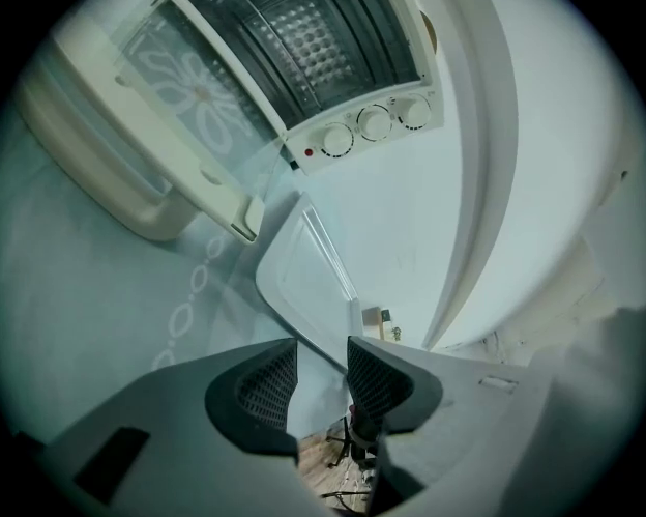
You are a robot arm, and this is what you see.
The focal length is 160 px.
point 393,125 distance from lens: 6.8 inches.
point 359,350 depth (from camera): 3.5 inches.
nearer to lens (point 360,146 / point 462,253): Point 360,146.
